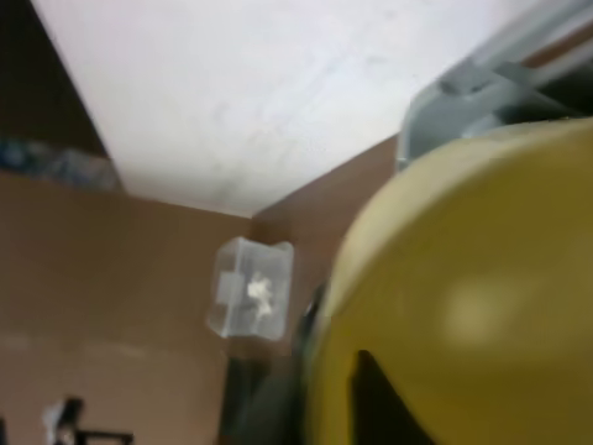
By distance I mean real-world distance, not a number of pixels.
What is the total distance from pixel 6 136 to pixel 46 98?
139 mm

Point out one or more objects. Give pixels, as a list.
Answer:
- bowl (529, 272)

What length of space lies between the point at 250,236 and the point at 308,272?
1.870 ft

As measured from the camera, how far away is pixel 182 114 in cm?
53.1

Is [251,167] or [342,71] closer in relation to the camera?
[342,71]

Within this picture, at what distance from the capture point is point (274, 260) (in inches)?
31.92

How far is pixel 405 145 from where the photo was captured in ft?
0.818

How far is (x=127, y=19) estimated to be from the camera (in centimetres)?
34.2

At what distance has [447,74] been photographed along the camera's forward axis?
220 millimetres

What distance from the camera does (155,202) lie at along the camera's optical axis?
1.184 metres

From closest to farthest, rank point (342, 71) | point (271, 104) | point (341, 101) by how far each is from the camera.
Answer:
point (342, 71), point (341, 101), point (271, 104)

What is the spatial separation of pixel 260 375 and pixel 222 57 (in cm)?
62.2

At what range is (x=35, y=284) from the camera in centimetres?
106.7

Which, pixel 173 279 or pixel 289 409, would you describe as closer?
pixel 289 409

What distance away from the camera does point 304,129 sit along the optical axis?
1.649 feet

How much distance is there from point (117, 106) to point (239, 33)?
0.277 m

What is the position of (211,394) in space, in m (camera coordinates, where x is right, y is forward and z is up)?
(-0.244, 1.187, -0.502)

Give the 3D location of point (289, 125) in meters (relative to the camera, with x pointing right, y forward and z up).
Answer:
(-0.008, 0.502, 0.121)
